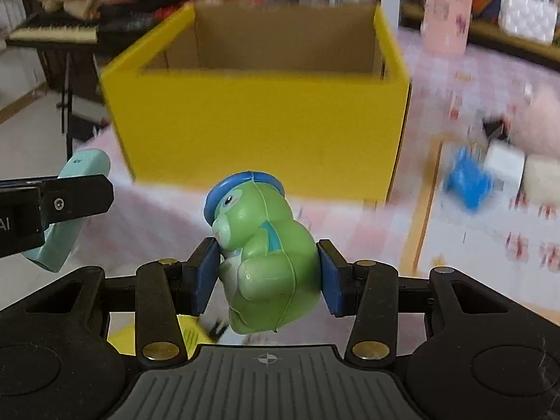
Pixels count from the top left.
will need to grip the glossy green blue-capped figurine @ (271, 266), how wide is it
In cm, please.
Around 3.4 cm, I'd say.
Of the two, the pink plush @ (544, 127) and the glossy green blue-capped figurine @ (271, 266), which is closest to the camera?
I'd say the glossy green blue-capped figurine.
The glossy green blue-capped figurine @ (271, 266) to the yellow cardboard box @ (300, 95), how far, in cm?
roughly 15.3 cm
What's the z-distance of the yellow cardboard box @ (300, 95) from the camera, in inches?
9.6 in or so.
